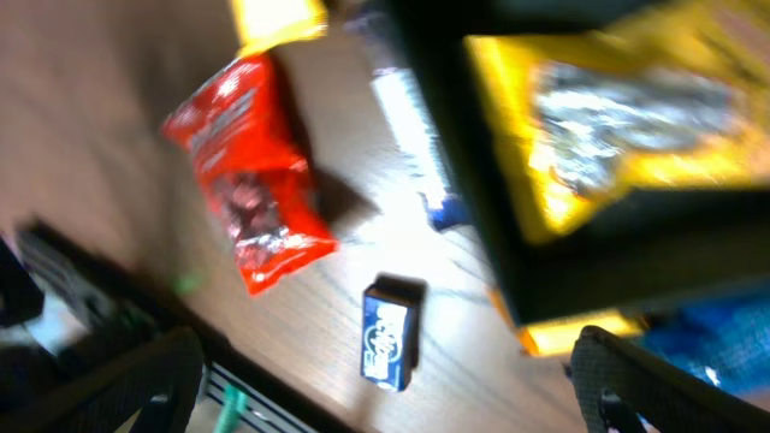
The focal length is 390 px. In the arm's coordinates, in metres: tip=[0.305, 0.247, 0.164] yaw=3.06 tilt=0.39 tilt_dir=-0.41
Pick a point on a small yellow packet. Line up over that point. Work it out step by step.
Small yellow packet: at (273, 23)
Spot straight below the gripper: (481, 194)
Gap right in the picture ≈ -0.129 m
Gap up in the picture ≈ 0.102 m
Picture right, in the arm's axes = (cos(yaw), sin(yaw)) = (cos(3.06), sin(3.06)) = (-0.997, 0.082)
Picture up, in the arm's axes = (-sin(yaw), cos(yaw)) = (-0.082, -0.997)
Move = gap right × picture right + gap up × picture up = -0.129 × (-0.997, 0.082) + 0.102 × (-0.082, -0.997) = (0.120, -0.112) m
Target = tip + move = (0.305, 0.247) + (0.120, -0.112) = (0.425, 0.135) m
Distance to move = √(0.120² + (-0.112)²) = 0.164 m
Already lined up (within 0.02 m)? 0.164 ≥ 0.02, so no
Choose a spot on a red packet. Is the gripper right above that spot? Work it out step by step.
Red packet: at (225, 125)
Spot straight below the gripper: (481, 194)
Gap right in the picture ≈ -0.181 m
Gap up in the picture ≈ 0.038 m
Picture right, in the arm's axes = (cos(yaw), sin(yaw)) = (cos(3.06), sin(3.06)) = (-0.997, 0.082)
Picture up, in the arm's axes = (-sin(yaw), cos(yaw)) = (-0.082, -0.997)
Move = gap right × picture right + gap up × picture up = -0.181 × (-0.997, 0.082) + 0.038 × (-0.082, -0.997) = (0.177, -0.053) m
Target = tip + move = (0.305, 0.247) + (0.177, -0.053) = (0.482, 0.194) m
Distance to move = √(0.177² + (-0.053)²) = 0.185 m
Lined up (within 0.02 m)? 0.185 ≥ 0.02, so no
